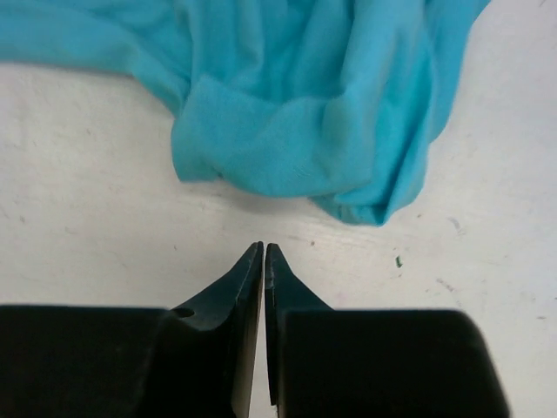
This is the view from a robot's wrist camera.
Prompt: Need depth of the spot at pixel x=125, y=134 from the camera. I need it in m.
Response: Roughly 0.203 m.

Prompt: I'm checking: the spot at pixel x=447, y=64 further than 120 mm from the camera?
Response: Yes.

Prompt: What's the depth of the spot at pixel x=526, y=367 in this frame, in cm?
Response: Roughly 26.6 cm.

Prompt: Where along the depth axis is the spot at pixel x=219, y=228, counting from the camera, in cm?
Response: Roughly 22.2 cm.

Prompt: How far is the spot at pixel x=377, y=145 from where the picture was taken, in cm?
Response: Roughly 17.4 cm.

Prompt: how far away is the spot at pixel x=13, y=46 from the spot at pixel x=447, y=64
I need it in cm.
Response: Roughly 23.4 cm.

